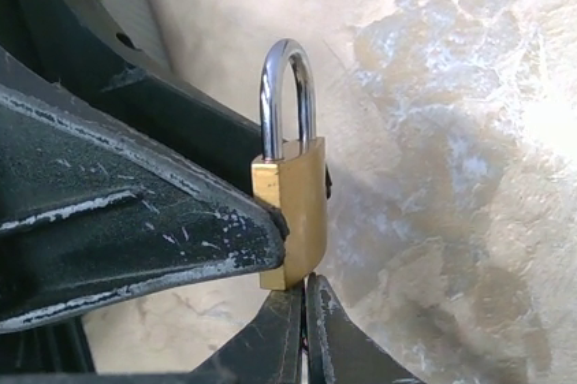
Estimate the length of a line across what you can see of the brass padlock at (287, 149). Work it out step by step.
Real span ≈ 5.8 cm
Opposite edges: (285, 40), (291, 286)
Apparent span = √((291 - 285)² + (286 - 40)²) = 246 px
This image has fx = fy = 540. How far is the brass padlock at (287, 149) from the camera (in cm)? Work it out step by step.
Distance = focal length × real span / apparent span = 540 × 5.8 / 246 = 12.7 cm
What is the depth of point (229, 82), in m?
0.32
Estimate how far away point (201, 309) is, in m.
0.28
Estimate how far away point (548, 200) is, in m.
0.15
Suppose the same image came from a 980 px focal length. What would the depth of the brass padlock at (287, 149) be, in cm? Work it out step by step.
Distance = focal length × real span / apparent span = 980 × 5.8 / 246 = 23.1 cm
